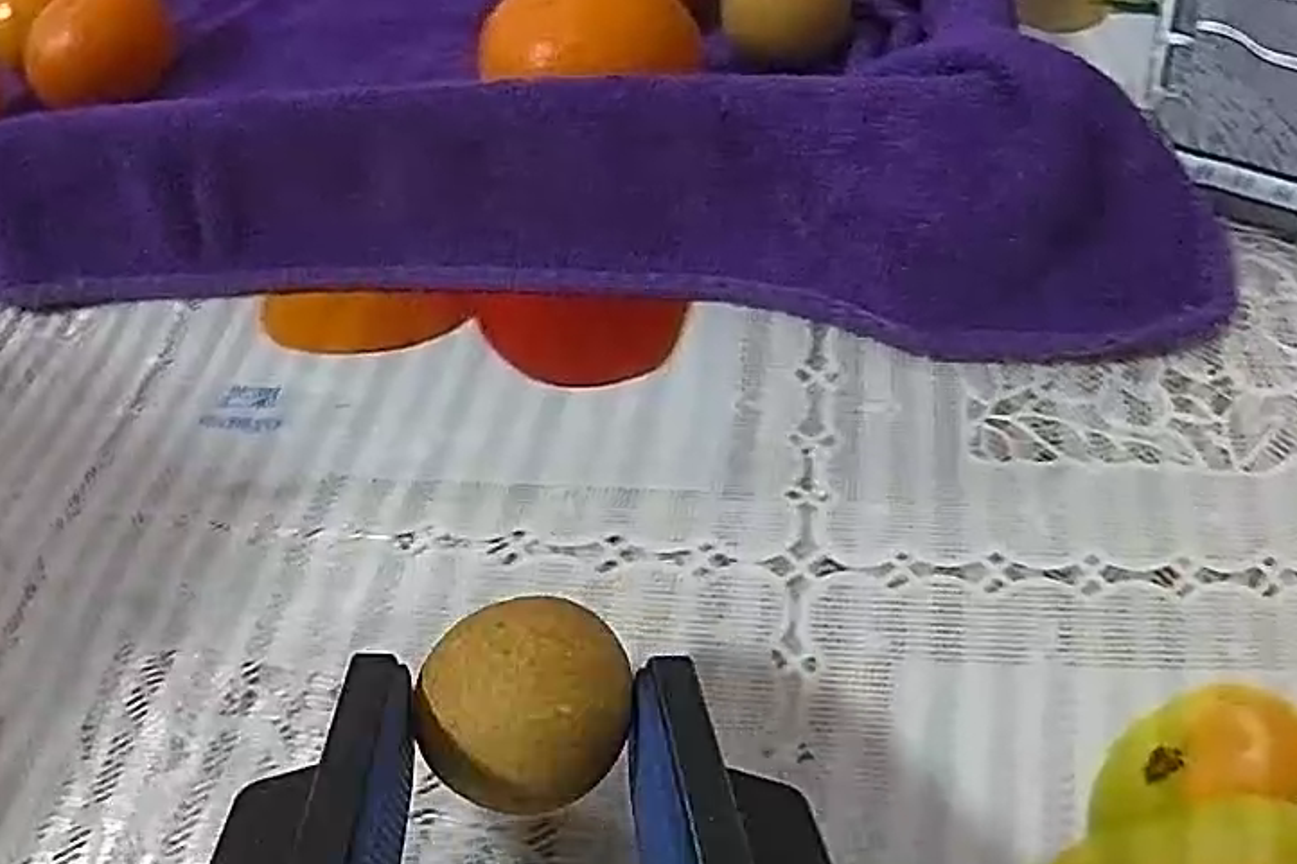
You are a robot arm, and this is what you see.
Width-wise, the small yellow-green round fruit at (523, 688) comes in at 1 in.
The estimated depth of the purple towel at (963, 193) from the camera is 6 in.
